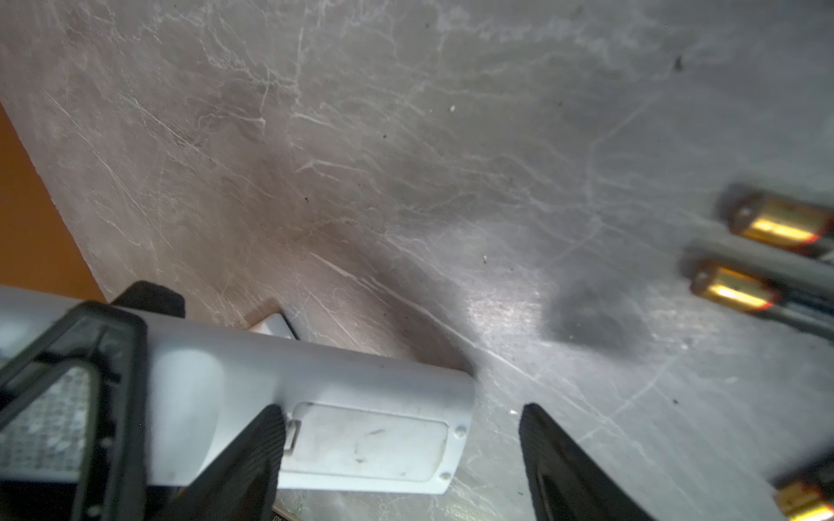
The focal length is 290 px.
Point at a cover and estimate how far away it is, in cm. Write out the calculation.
Location: (365, 444)
Edges: (363, 478), (369, 411)
Apparent size = sqrt((369 - 363)^2 + (478 - 411)^2) = 67 px
Physical size: about 2.6 cm
Distance = focal length * physical size / apparent size = 290 * 2.6 / 67 = 11.3 cm
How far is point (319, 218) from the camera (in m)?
0.150
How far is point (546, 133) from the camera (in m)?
0.091
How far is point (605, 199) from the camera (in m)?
0.089
